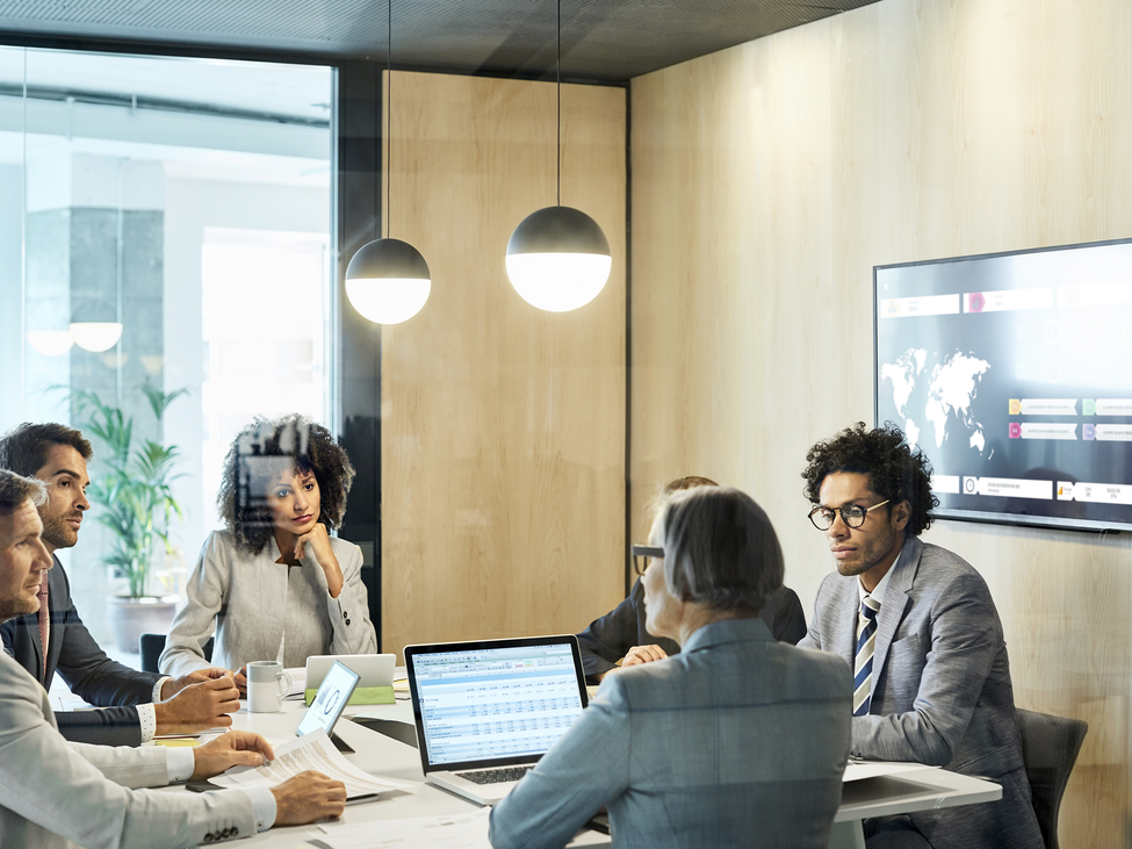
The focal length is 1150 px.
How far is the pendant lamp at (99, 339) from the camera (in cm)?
352.7
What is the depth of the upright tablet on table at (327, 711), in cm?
241.8
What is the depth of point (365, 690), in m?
2.811
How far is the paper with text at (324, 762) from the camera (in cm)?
216.8
